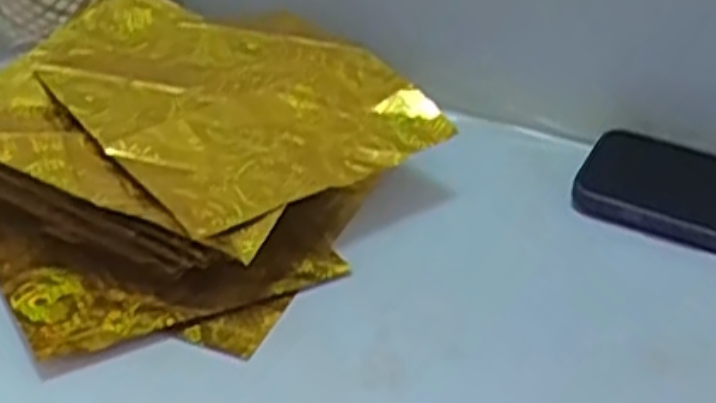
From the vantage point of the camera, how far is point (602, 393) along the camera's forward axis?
401mm

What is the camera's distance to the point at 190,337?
1.270ft

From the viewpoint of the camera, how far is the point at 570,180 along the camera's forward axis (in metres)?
0.482

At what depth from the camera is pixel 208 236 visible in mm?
385

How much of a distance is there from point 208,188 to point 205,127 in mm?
40

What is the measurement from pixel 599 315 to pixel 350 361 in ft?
0.354

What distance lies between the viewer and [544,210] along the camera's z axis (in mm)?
468

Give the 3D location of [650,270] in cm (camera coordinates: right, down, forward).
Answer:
(12.9, 3.0, 43.8)

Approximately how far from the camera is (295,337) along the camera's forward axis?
0.393 meters

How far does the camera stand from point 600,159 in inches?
19.60

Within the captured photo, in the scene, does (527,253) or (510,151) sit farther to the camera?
(510,151)

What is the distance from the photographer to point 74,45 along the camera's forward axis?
1.562ft

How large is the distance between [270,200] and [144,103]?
7.9cm

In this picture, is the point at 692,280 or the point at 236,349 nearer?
the point at 236,349

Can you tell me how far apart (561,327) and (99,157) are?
20.6cm

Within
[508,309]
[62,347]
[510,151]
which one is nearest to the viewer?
[62,347]

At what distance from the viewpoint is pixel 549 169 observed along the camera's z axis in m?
0.503

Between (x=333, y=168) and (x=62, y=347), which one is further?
(x=333, y=168)

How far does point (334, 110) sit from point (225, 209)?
92mm

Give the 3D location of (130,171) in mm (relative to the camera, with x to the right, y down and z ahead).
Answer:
(-96, -13, 412)

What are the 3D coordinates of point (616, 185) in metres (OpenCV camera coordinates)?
(0.122, -0.008, 0.470)

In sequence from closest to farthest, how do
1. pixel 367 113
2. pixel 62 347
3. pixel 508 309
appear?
pixel 62 347 → pixel 508 309 → pixel 367 113

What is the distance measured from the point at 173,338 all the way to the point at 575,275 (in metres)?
0.173
